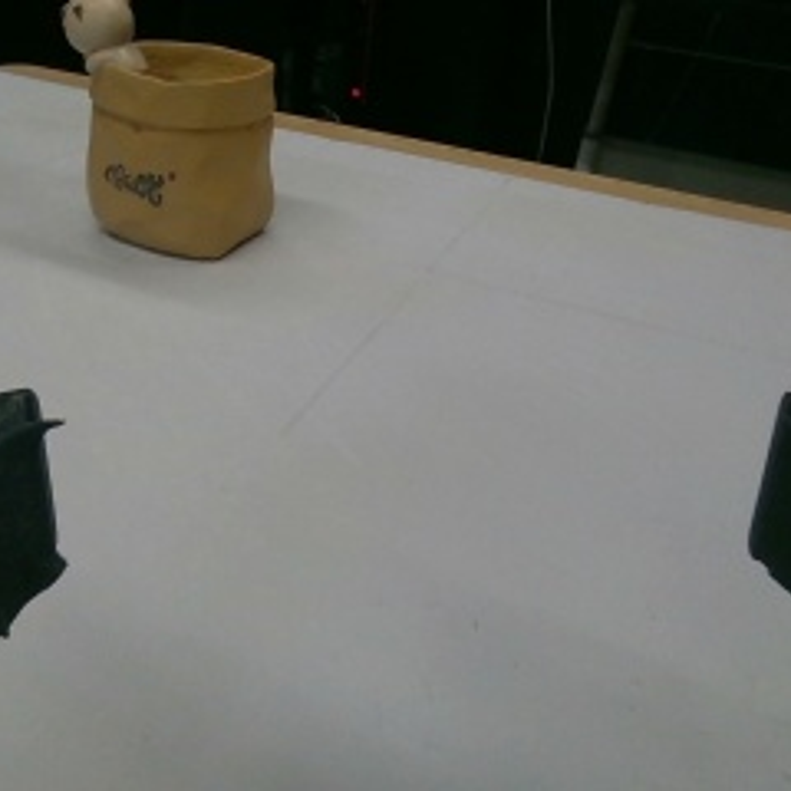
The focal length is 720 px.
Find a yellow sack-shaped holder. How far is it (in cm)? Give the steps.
Position in the image: (179, 182)
Edge pixels: (90, 151), (268, 151)
Size in pixels = 268 - 90 = 178 px
True size ≈ 7.7 cm
Depth = focal length × true size / size in pixels = 720 × 7.7 / 178 = 31.1 cm
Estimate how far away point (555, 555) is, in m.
0.192
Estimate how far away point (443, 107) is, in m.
1.764
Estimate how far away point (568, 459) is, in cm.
22.5
